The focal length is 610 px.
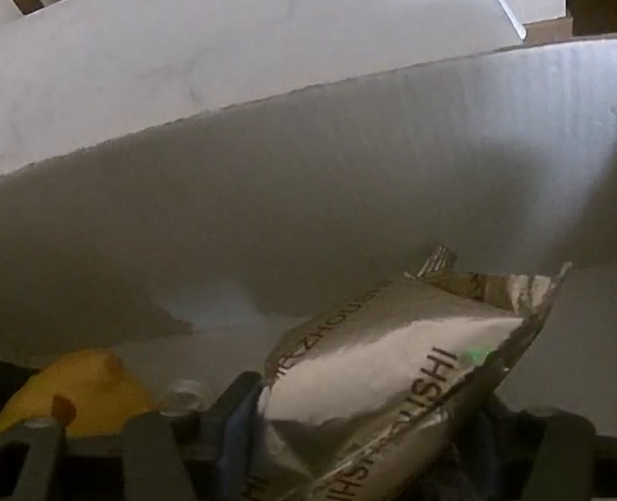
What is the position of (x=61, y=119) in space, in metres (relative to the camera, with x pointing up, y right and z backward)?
(0.087, -0.168, -0.385)

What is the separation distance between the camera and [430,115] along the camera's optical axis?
158 millimetres

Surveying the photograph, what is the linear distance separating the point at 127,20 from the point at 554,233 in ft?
1.18

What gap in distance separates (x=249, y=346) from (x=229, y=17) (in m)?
0.24

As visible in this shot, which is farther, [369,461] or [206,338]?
[206,338]

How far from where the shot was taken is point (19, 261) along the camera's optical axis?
212 millimetres

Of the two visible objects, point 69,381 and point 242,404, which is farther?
point 69,381

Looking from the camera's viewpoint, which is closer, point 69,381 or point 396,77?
point 396,77

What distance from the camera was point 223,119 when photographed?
0.528 feet

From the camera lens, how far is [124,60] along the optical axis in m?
0.40

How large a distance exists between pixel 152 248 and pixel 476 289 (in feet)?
0.40

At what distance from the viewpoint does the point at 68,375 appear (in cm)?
18.9

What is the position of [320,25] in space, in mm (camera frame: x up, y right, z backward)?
(134, 6, -350)

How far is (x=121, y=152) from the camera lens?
170 mm

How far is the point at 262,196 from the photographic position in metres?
0.19

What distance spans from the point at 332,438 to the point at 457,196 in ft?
0.32

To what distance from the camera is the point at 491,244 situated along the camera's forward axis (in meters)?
0.20

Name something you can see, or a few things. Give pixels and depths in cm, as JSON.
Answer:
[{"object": "silver foil packet", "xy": [375, 404], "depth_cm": 11.4}]
